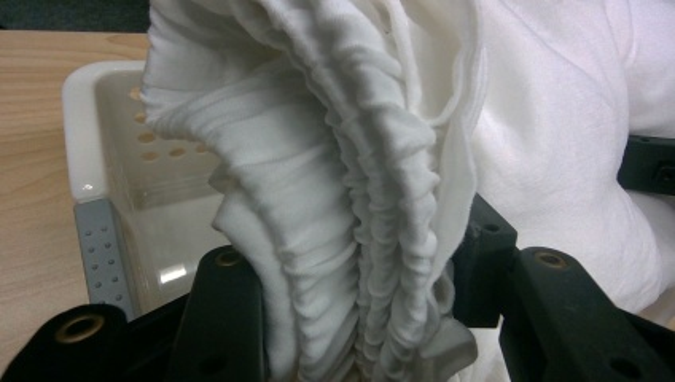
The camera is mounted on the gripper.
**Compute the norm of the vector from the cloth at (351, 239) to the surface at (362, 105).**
30 mm

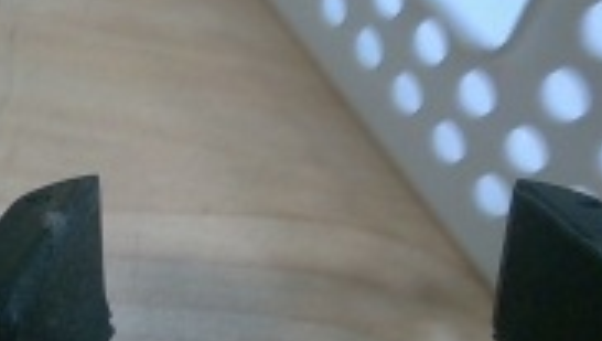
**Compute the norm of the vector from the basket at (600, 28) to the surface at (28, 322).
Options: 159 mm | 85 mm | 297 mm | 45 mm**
85 mm

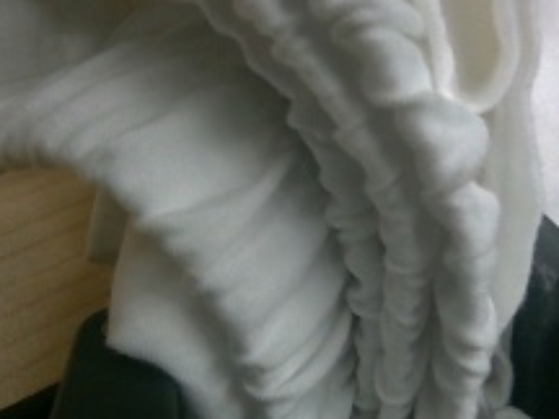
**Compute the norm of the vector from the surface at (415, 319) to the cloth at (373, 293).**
6 mm

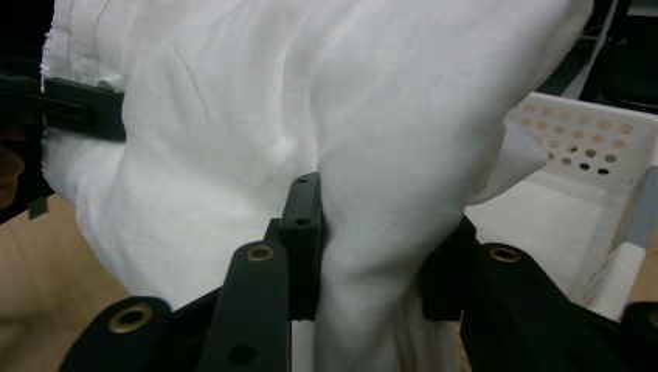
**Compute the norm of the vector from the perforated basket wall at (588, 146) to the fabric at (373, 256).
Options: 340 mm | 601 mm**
340 mm

